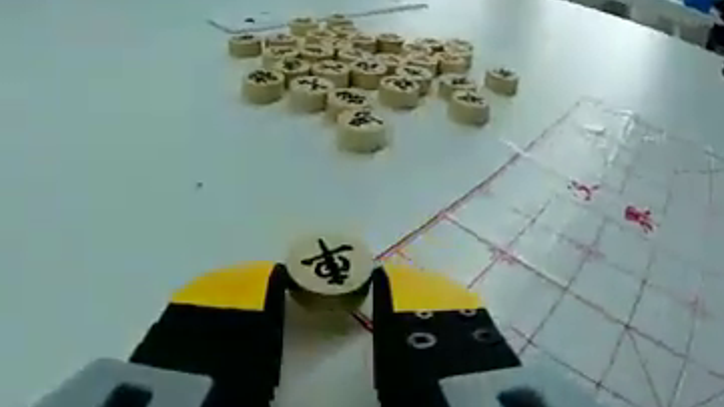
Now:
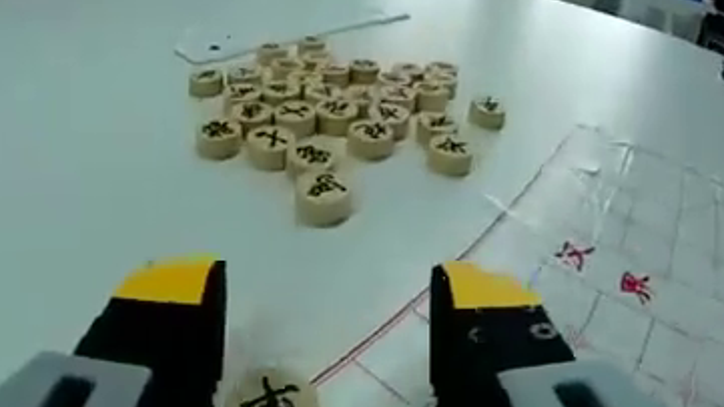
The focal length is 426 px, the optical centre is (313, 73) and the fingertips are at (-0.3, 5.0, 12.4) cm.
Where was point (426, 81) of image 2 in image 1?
[446, 52]
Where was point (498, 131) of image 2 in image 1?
[511, 96]
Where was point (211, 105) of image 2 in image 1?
[252, 62]
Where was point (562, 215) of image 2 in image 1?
[570, 160]
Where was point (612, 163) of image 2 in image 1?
[615, 127]
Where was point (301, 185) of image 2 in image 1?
[342, 120]
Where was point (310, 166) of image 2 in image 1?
[349, 106]
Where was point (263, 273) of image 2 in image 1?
[310, 188]
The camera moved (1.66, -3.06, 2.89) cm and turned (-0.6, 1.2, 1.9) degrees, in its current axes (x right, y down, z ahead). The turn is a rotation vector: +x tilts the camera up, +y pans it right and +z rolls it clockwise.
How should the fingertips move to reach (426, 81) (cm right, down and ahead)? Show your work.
Match in image 1: (446, 52)
Lens distortion: small
Corrected for the turn = (446, 52) rotated by (0.6, -1.2, -1.9) degrees = (436, 43)
Parallax in y = 43 − 81 = -38 px
Pixels from centre = 43 − 73 = -30 px
Depth = (focal length × move down − pixels from centre × move ahead) ÷ parallax = (426 × (-3.06) − (-30) × 2.89) ÷ (-38) = (-1303.56 − (-86.7)) ÷ (-38) = -1216.86 ÷ (-38) = 32.0 cm
Right of the camera ≈ 8.7 cm
Down from the camera ≈ 0.6 cm
Offset = (right, down, depth) − fingertips = (8.7, 0.6, 32.0) − (-0.3, 5.0, 12.4) = (9.0, -4.4, 19.6) cm
Would closing now pinch that exact spot? no
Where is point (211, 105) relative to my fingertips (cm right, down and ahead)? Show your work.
Match in image 1: (252, 62)
Lens distortion: small
Corrected for the turn = (252, 62) rotated by (0.6, -1.2, -1.9) degrees = (242, 60)
Parallax in y = 60 − 105 = -45 px
Pixels from centre = 60 − 73 = -13 px
Depth = (focal length × move down − pixels from centre × move ahead) ÷ parallax = (426 × (-3.06) − (-13) × 2.89) ÷ (-45) = (-1303.56 − (-37.57)) ÷ (-45) = -1265.99 ÷ (-45) = 28.1 cm
Right of the camera = (x − centre x) × depth ÷ focal length = (211 − 313) × 28.1 ÷ 426 = -6.7 cm
Down from the camera = (y − centre y) × depth ÷ focal length = (105 − 73) × 28.1 ÷ 426 = 2.1 cm
Offset = (right, down, depth) − fingertips = (-6.7, 2.1, 28.1) − (-0.3, 5.0, 12.4) = (-6.4, -2.9, 15.7) cm
Would closing now pinch that exact spot? no
